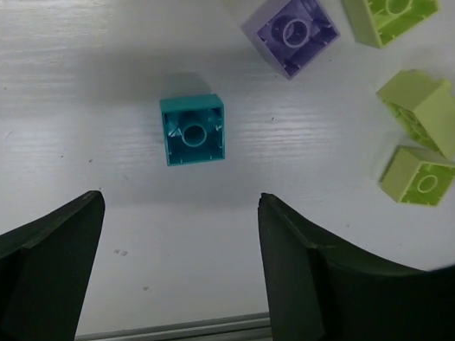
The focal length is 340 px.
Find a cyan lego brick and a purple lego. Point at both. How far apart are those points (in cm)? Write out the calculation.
Cyan lego brick: at (193, 120), depth ≈ 17.4 cm
Purple lego: at (291, 28), depth ≈ 15.9 cm
Difference across the image ≈ 6.2 cm
Depth difference = 17.4 - 15.9 = 1.5 cm
Distance = sqrt(difference across the image^2 + depth difference^2) = sqrt(6.2^2 + 1.5^2) = 6.4 cm
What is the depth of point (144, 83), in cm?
18.1
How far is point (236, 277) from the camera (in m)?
0.26
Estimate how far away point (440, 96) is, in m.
0.17
